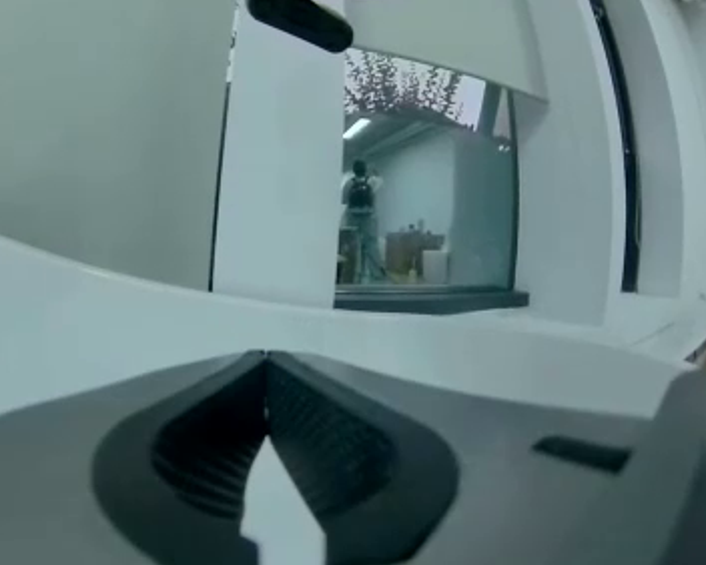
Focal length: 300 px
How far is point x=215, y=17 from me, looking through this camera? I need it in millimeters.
about 493 millimeters
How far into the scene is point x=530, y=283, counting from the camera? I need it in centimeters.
about 109.2 centimeters
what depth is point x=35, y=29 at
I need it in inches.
about 12.0 inches
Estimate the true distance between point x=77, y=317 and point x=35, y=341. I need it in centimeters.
about 10.8 centimeters
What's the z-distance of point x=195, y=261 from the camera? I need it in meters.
about 0.614 meters
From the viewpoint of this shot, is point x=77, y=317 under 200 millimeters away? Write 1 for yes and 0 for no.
0
